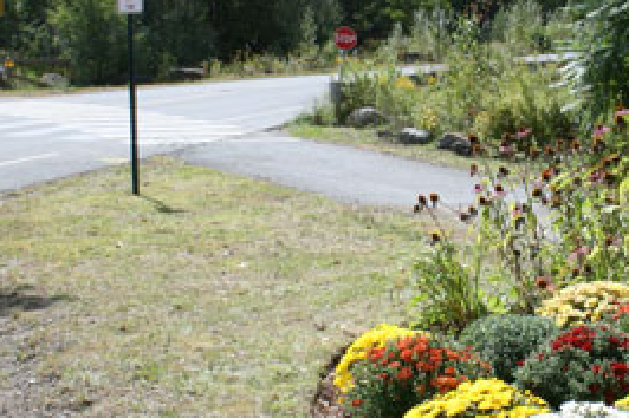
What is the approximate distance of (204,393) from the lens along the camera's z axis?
5.31 metres

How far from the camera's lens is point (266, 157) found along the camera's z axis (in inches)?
598

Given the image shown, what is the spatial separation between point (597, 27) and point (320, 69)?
32.7m

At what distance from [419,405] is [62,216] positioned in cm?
691

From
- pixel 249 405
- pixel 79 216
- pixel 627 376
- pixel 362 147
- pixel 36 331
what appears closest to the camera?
pixel 627 376

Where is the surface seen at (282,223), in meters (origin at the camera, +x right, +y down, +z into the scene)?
(-0.28, 0.13, 9.81)

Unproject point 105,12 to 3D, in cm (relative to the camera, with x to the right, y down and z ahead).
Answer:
(-765, -727, 3992)

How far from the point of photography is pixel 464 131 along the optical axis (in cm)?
1676

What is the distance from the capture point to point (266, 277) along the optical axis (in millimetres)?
7672

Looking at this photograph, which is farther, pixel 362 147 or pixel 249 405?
pixel 362 147

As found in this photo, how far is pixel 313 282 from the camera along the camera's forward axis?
7452mm

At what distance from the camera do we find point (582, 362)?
4.31 m

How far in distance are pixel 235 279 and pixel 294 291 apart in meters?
0.61

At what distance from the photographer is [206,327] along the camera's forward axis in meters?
6.45

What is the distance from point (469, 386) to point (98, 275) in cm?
439

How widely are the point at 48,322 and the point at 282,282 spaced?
1.59 meters

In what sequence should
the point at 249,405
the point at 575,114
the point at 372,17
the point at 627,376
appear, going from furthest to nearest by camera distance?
the point at 372,17, the point at 575,114, the point at 249,405, the point at 627,376

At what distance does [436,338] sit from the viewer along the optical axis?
4.81 meters

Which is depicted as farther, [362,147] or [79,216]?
[362,147]

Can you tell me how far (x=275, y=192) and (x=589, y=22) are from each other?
13.4ft

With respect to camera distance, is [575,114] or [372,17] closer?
[575,114]

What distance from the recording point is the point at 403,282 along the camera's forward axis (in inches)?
283

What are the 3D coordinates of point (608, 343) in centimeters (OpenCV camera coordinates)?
(126, 58, 440)
